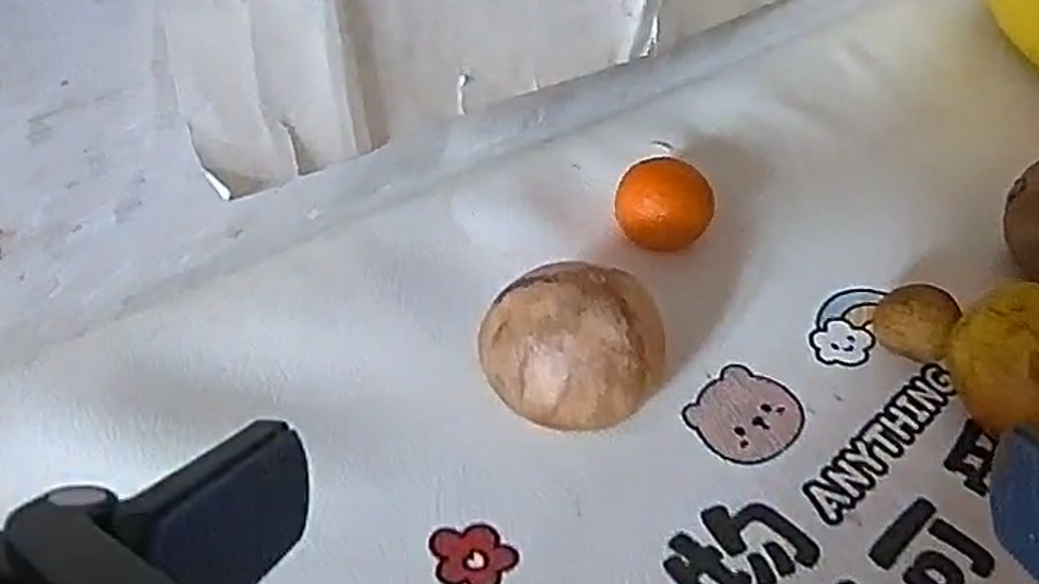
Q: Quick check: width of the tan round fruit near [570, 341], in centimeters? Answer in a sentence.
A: In reality, the tan round fruit near [570, 341] is 5.1 centimeters wide.
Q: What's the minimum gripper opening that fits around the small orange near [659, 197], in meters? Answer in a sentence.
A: The real-world width of the small orange near [659, 197] is close to 0.033 meters.
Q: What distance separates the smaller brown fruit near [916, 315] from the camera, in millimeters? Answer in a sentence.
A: The camera is separated from the smaller brown fruit near [916, 315] by 345 millimeters.
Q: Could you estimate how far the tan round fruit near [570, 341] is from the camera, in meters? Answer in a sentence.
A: From where the picture was taken, the tan round fruit near [570, 341] is about 0.280 meters away.
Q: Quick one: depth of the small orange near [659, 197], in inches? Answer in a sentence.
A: The distance between the lens and the small orange near [659, 197] is 14.2 inches.
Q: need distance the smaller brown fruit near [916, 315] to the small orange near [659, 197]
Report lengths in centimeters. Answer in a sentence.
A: distance from the smaller brown fruit near [916, 315] to the small orange near [659, 197] is roughly 9.5 centimeters
